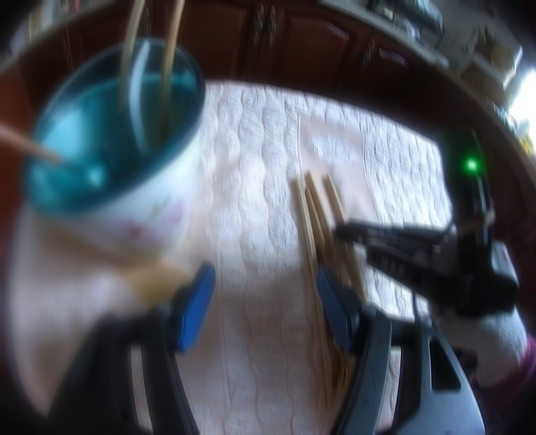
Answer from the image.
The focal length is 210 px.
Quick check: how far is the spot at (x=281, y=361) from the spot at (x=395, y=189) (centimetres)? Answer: 27.2 cm.
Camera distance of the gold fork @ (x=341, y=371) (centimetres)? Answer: 13.5 cm.
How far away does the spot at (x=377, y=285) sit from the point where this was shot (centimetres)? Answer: 18.7 cm.
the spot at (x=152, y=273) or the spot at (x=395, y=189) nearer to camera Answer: The spot at (x=152, y=273).
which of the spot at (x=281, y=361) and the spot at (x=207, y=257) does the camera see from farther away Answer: The spot at (x=207, y=257).
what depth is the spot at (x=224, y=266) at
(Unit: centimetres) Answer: 16.8 cm.
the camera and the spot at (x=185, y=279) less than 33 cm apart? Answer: Yes.
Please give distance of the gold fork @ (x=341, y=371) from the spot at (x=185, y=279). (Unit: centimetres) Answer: 15.9 cm.
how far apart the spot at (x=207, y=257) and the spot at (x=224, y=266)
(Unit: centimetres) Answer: 1.6 cm.
